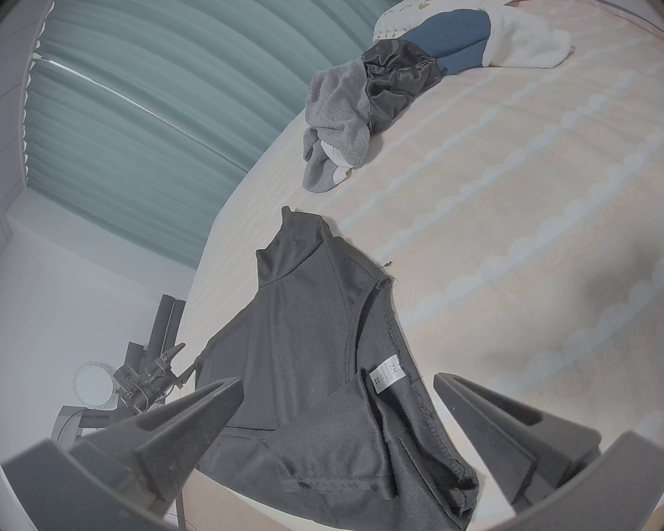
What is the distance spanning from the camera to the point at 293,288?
299 millimetres

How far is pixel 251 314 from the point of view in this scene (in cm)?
36.5

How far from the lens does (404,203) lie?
22.4cm

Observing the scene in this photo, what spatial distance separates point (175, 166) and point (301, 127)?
139.4cm

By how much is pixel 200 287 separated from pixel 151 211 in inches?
66.42

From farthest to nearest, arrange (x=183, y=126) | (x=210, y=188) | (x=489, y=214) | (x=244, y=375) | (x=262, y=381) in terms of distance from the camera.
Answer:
(x=210, y=188), (x=183, y=126), (x=244, y=375), (x=262, y=381), (x=489, y=214)

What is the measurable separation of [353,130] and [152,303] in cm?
282.0

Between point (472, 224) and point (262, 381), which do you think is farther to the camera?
point (262, 381)

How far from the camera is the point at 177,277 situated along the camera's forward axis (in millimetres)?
2287

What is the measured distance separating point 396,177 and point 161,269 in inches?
113.55

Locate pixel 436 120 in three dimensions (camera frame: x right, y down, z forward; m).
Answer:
(0.143, -0.200, 0.239)

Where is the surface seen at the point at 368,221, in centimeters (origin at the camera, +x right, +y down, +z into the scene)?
(4.5, -5.3, 25.2)

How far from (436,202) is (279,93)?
1.498 meters

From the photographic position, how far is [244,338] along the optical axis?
0.357 m

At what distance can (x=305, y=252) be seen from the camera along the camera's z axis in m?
0.307

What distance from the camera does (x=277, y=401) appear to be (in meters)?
0.232

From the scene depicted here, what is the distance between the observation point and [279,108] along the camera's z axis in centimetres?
121.8

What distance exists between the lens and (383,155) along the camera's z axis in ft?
0.945

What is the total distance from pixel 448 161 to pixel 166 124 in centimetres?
194.5

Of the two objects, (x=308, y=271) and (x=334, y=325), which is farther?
(x=308, y=271)

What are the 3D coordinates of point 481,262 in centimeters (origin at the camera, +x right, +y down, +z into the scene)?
(11.7, -0.3, 14.3)

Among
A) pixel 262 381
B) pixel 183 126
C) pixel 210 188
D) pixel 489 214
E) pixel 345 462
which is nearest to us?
pixel 345 462

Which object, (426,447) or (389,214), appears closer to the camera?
(426,447)
